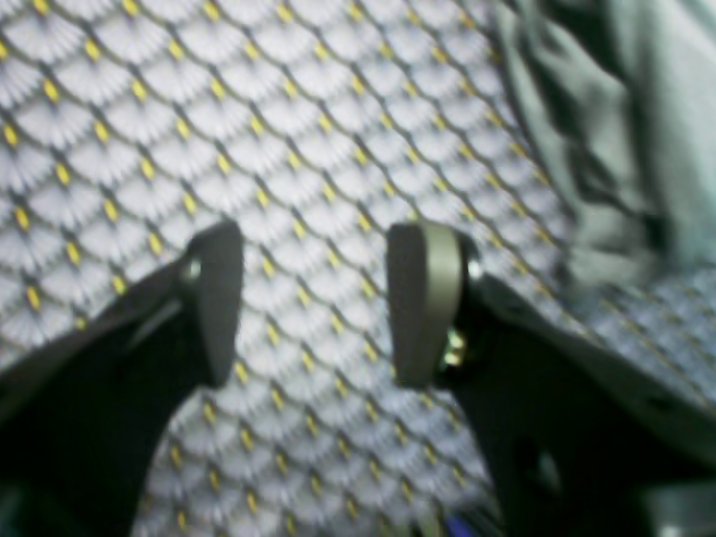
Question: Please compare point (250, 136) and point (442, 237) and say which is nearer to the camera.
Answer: Point (442, 237) is closer.

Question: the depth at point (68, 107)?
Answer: It's 182 millimetres away.

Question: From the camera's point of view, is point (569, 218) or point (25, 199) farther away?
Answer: Point (569, 218) is more distant.

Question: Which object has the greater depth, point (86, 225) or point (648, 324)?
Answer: The farther one is point (648, 324).

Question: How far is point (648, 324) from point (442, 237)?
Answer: Roughly 295 millimetres in a straight line.

